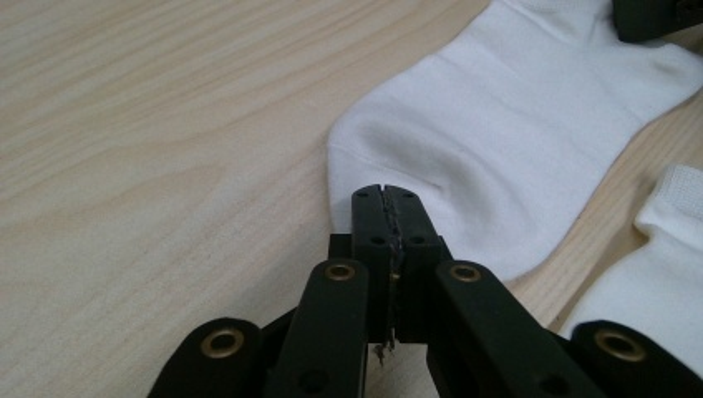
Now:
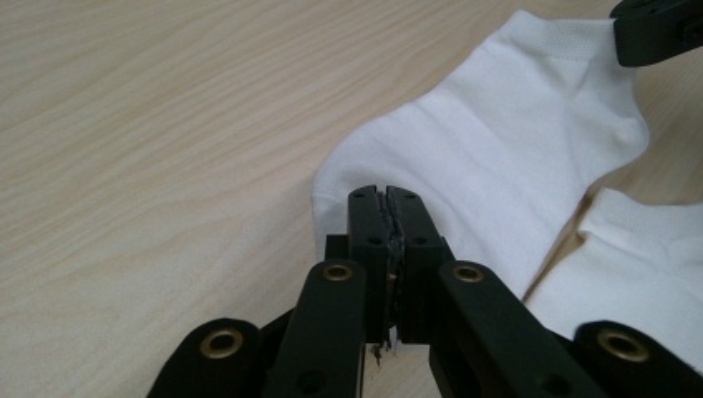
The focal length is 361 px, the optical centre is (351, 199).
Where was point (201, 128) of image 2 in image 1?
[171, 55]
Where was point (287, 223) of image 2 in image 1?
[279, 174]
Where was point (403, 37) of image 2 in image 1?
out of view
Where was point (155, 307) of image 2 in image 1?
[100, 281]
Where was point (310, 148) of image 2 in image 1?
[311, 82]
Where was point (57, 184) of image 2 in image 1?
out of view
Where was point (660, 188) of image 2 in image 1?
out of view
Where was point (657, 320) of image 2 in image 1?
out of view
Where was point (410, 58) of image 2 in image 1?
out of view
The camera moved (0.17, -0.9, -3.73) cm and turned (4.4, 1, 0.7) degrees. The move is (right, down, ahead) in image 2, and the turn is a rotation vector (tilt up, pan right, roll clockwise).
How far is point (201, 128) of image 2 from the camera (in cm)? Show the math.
In image 1: (171, 55)
Lens distortion: small
With the camera's turn undone = (171, 55) rotated by (-4.4, -1, -0.7) degrees = (166, 87)
Shift in y = 87 − 128 = -41 px
Pixels from centre = 87 − 199 = -112 px
Depth = (focal length × move down − pixels from centre × move ahead) ÷ shift = (361 × (-0.9) − (-112) × (-3.73)) ÷ (-41) = (-324.9 − 417.76) ÷ (-41) = -742.66 ÷ (-41) = 18.1 cm
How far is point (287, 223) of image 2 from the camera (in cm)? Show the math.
In image 1: (279, 174)
Lens distortion: small
With the camera's turn undone = (279, 174) rotated by (-4.4, -1, -0.7) degrees = (272, 203)
Shift in y = 203 − 223 = -20 px
Pixels from centre = 203 − 199 = 4 px
Depth = (focal length × move down − pixels from centre × move ahead) ÷ shift = (361 × (-0.9) − 4 × (-3.73)) ÷ (-20) = (-324.9 − (-14.92)) ÷ (-20) = -309.98 ÷ (-20) = 15.5 cm
